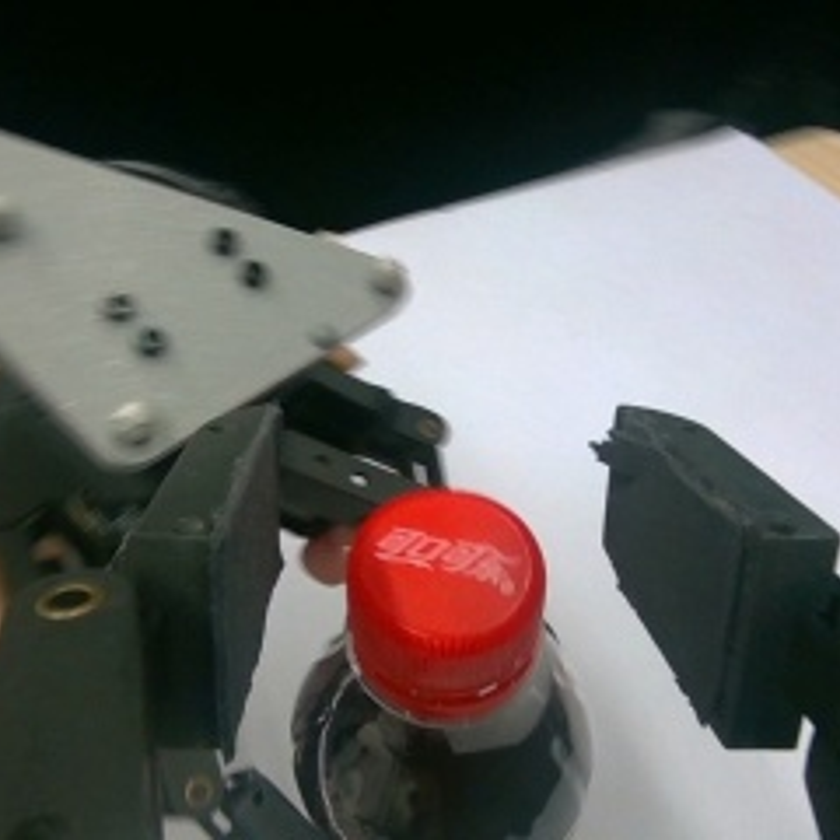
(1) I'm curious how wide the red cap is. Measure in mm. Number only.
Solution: 22
